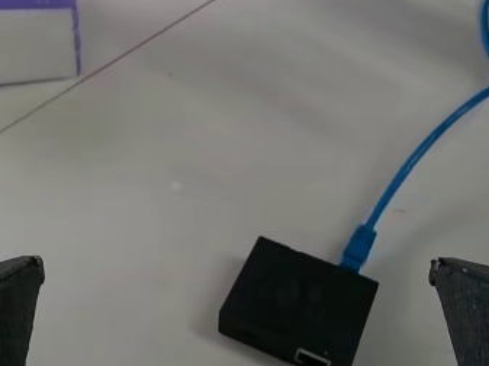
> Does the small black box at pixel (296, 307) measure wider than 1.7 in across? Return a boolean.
true
